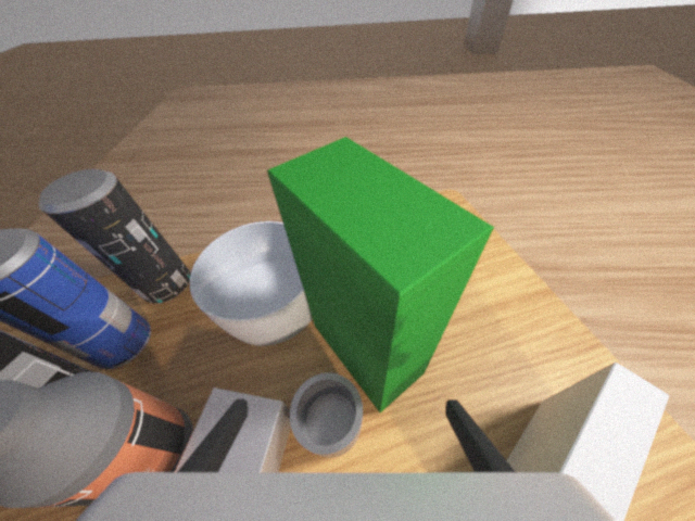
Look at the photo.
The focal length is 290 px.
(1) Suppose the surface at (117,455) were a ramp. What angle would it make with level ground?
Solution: 89 degrees
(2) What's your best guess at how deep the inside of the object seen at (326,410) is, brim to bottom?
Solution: 1.3 inches
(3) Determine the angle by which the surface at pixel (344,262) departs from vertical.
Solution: 0 degrees
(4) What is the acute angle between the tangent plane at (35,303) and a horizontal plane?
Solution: 90 degrees
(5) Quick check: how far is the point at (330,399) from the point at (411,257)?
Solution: 6.9 inches
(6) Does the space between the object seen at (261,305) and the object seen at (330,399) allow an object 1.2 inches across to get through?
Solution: yes
